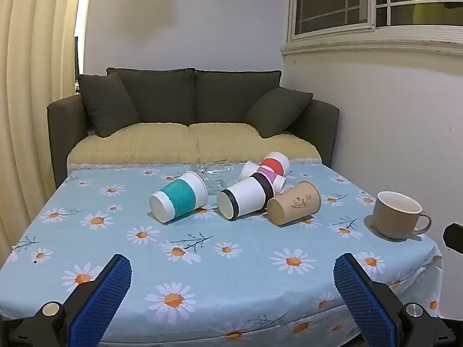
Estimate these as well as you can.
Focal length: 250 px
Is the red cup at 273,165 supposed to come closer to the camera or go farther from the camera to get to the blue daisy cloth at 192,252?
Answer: Closer.
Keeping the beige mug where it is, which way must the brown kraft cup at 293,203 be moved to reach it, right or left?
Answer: Right.
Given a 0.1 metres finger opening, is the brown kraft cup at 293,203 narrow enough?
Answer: Yes.
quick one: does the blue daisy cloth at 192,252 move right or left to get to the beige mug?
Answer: Right.
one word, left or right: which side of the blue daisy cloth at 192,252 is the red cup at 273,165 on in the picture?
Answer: Right.
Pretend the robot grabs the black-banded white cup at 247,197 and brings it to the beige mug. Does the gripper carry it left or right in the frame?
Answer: Right.
